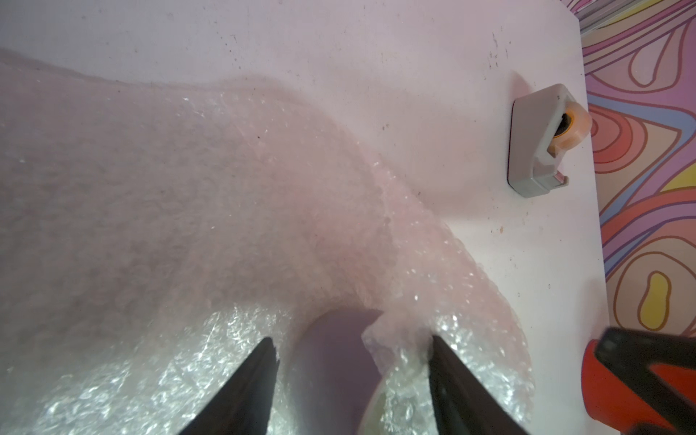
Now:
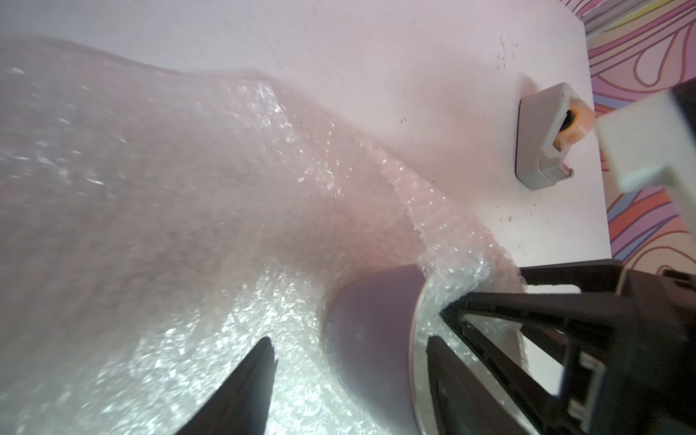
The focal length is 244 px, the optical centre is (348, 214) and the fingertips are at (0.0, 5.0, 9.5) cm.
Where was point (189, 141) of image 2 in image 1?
[119, 160]
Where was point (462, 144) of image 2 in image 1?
[451, 151]
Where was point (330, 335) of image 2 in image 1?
[293, 380]
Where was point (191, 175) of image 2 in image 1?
[120, 201]
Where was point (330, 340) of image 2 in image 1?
[292, 386]
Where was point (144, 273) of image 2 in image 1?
[52, 325]
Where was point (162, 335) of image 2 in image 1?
[77, 398]
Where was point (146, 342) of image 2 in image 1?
[53, 409]
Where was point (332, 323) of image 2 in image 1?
[295, 367]
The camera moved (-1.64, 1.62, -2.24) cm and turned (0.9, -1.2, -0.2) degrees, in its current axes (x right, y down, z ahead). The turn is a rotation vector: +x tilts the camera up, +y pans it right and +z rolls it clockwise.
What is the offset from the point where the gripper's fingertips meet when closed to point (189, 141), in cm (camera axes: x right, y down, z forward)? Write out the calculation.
Same point in image 1: (119, 160)
Lens distortion: small
Corrected for the turn = (119, 160) rotated by (-0.9, 1.2, 0.2) degrees = (129, 164)
Parallax in x = 129 - 189 = -60 px
Pixels from centre = 129 - 348 = -219 px
Depth = (focal length * move right - pixels from centre * move ahead) / parallax = (244 * (-1.64) - (-219) * (-2.24)) / (-60) = (-400.16 - 490.56) / (-60) = -890.72 / (-60) = 14.8 cm
Right of the camera: about -9.7 cm
Down from the camera: about -4.2 cm
Offset = (right, down, depth) - fingertips = (-9.7, -4.2, 14.8) - (0.0, 5.0, 9.5) = (-9.7, -9.2, 5.3) cm
Would the fingertips close on that exact spot? no
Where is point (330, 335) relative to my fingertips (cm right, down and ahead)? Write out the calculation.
Same point in image 1: (293, 380)
Lens distortion: small
Corrected for the turn = (293, 380) rotated by (-0.9, 1.2, 0.2) degrees = (297, 385)
Parallax in y = 385 - 335 = 50 px
Pixels from centre = 385 - 214 = 171 px
Depth = (focal length * move down - pixels from centre * move ahead) / parallax = (244 * 1.62 - 171 * (-2.24)) / 50 = (395.28 - (-383.04)) / 50 = 778.32 / 50 = 15.6 cm
Right of the camera: about -1.1 cm
Down from the camera: about 7.3 cm
Offset = (right, down, depth) - fingertips = (-1.1, 7.3, 15.6) - (0.0, 5.0, 9.5) = (-1.1, 2.3, 6.1) cm
Would the fingertips close on that exact spot? no
